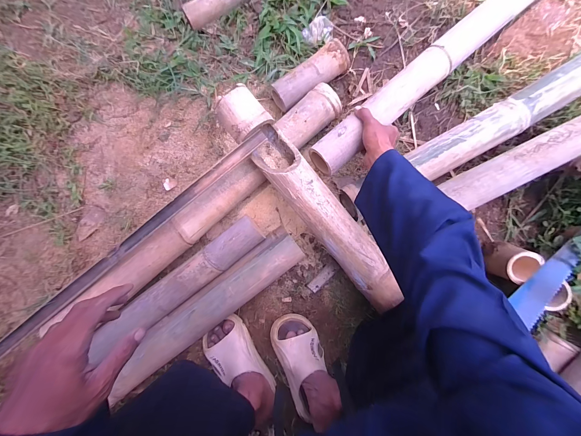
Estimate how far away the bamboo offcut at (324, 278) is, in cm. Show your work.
Opposite edges: (335, 264), (310, 290)
Real size ≈ 9.4 cm
Size in pixels = √((335 − 310)² + (290 − 264)²) = 36 px
Focal length ≈ 250 px
Depth = focal length × real size ÷ size in pixels = 250 × 9.4 ÷ 36 = 65.3 cm
